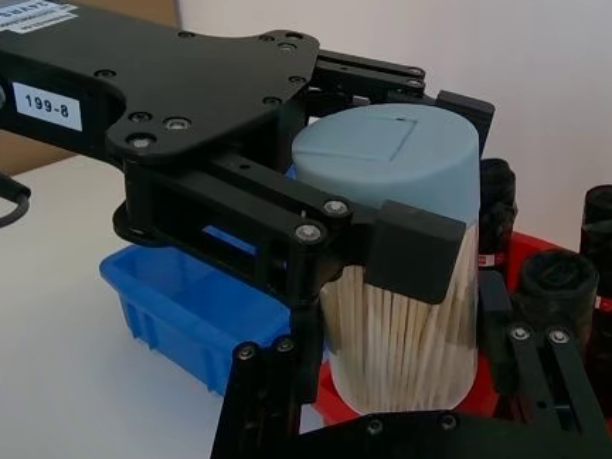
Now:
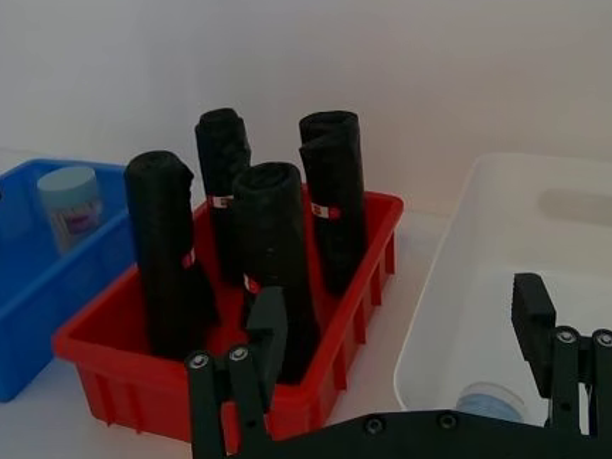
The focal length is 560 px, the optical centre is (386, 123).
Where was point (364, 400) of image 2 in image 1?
out of view
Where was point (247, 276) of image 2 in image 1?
hidden
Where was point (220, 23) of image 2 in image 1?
[489, 51]
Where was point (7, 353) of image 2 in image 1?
hidden
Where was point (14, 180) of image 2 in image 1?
hidden
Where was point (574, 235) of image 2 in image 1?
out of view
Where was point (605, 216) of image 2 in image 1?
out of view
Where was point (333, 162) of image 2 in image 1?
out of view
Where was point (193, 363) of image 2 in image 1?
on the gripper
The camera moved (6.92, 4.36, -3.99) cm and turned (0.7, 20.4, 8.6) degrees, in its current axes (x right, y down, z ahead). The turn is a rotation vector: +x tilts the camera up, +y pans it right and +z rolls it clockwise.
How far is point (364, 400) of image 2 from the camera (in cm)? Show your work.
Same point in image 1: out of view, so can't triangulate
Depth by eye ~ 39.3 cm
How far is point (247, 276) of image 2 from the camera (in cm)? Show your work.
Same point in image 1: hidden, so can't triangulate
Depth by eye ~ 36.4 cm
